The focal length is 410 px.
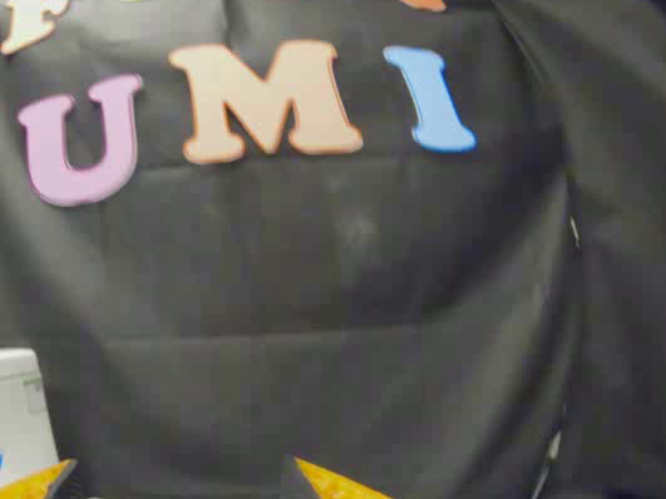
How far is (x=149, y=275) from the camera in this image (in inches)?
27.81

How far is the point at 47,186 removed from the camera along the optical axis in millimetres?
676

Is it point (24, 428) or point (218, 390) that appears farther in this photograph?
point (218, 390)

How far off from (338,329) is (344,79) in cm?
59.1

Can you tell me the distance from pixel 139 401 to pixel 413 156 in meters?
0.781

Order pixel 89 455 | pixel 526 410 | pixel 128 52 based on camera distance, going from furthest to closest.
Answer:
pixel 526 410, pixel 128 52, pixel 89 455

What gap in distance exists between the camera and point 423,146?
0.842m

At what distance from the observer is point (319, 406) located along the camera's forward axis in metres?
0.727

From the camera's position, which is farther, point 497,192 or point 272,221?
point 497,192

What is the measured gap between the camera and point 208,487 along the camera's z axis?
2.112 feet

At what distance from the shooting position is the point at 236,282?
0.739 metres

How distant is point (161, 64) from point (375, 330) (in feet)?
2.489

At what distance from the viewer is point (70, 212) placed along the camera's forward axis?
2.272 feet

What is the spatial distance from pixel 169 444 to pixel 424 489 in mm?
549

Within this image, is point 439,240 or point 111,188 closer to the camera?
point 111,188

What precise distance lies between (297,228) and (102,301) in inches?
15.93

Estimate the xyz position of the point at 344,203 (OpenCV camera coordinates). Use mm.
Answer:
(25, -101, 795)

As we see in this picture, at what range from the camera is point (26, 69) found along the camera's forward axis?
27.80 inches

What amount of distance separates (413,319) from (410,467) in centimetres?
34.7

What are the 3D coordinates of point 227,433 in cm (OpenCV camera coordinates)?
(-17.8, 39.0, 67.4)

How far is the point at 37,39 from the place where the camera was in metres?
0.710

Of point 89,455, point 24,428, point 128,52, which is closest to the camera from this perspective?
point 24,428

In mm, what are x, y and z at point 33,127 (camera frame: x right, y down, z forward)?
(-608, -342, 687)
